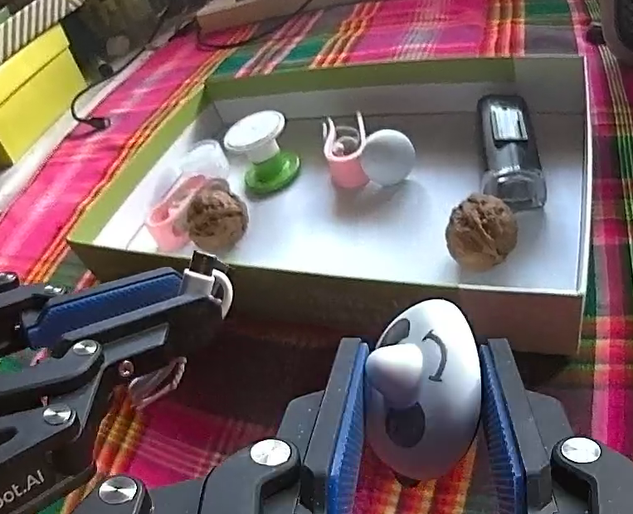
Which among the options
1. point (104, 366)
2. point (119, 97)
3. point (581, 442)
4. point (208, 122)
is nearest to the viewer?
point (581, 442)

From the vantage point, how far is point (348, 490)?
0.09m

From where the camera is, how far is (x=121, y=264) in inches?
8.99

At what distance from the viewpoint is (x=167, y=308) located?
0.15m

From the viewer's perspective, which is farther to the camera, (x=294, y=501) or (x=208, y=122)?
(x=208, y=122)

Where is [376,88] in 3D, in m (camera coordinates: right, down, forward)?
(0.031, -0.094, 0.272)

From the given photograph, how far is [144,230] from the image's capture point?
28.6 centimetres

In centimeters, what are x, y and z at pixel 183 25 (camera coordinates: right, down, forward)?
(-18.3, -29.2, 60.0)

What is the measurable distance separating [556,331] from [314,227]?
0.13 metres

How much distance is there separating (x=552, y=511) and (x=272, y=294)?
0.449ft

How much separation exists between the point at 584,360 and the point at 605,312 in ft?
0.07

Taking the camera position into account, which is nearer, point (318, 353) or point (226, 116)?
point (318, 353)

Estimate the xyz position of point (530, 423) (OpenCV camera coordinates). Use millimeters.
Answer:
(37, 30, 82)

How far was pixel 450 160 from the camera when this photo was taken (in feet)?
0.79

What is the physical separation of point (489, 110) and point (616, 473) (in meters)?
0.19

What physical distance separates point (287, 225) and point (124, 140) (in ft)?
0.72

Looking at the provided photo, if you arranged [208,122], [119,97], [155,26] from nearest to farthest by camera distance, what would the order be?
[208,122] < [119,97] < [155,26]

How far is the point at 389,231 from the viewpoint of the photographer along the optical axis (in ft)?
0.73

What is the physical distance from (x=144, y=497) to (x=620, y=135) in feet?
0.81

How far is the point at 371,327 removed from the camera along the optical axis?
182mm

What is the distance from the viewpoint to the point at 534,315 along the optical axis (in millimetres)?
143

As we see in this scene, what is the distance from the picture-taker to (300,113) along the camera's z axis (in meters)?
0.31

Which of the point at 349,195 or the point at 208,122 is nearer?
the point at 349,195
